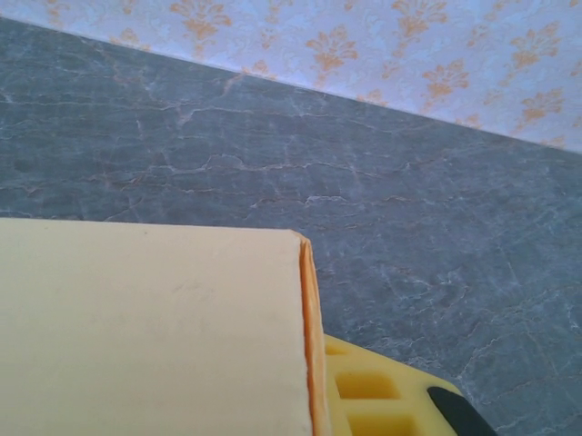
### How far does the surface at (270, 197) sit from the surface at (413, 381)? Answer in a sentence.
The vector from the surface at (413, 381) to the surface at (270, 197) has a length of 24.8 cm.

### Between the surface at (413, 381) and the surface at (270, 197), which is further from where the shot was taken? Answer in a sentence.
Between the surface at (270, 197) and the surface at (413, 381), the greater distance from the camera belongs to the surface at (270, 197).

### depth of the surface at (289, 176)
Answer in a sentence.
The distance from the camera to the surface at (289, 176) is 32.5 cm.

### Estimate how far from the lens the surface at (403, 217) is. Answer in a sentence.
In camera coordinates, the surface at (403, 217) has a depth of 33.5 cm.

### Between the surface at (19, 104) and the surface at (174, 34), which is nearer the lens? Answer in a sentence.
In the comparison between the surface at (174, 34) and the surface at (19, 104), the closer to the camera is the surface at (19, 104).

